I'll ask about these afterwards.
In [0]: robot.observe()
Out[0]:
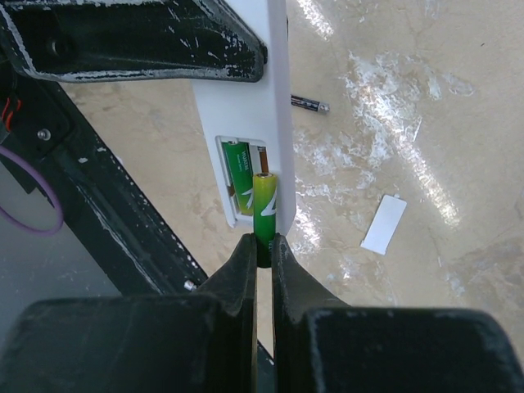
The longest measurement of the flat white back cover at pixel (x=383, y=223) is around 6.3 cm.
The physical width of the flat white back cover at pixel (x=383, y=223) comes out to 2.4 cm.
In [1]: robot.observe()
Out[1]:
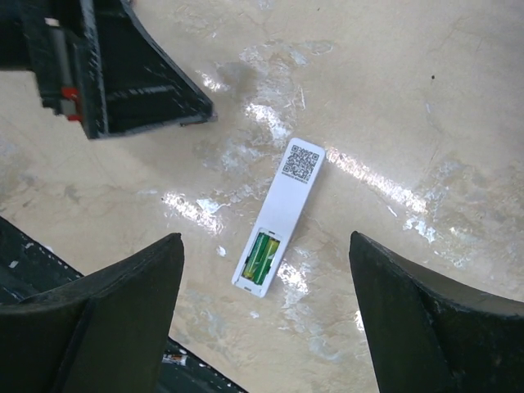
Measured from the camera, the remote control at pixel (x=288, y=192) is 29.2 cm away.
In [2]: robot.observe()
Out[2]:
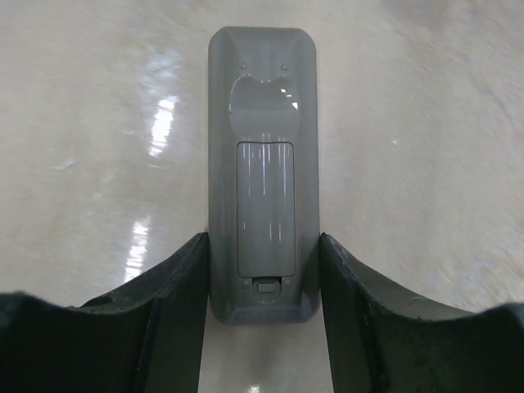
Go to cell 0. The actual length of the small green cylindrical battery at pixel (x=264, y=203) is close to 4.1 cm.
